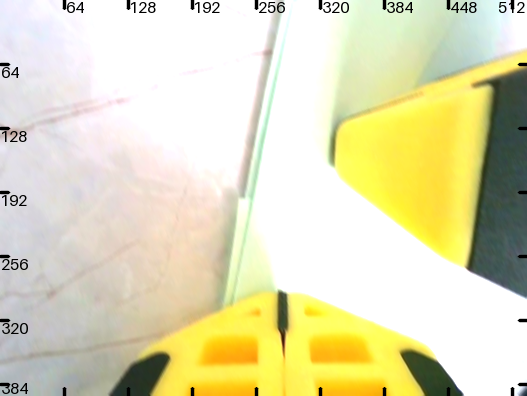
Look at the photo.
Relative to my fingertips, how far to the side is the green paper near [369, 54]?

Right 2.3 cm.

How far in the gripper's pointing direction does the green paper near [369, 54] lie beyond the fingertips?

Approx. 3.2 cm.

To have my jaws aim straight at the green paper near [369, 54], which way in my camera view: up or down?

Up.

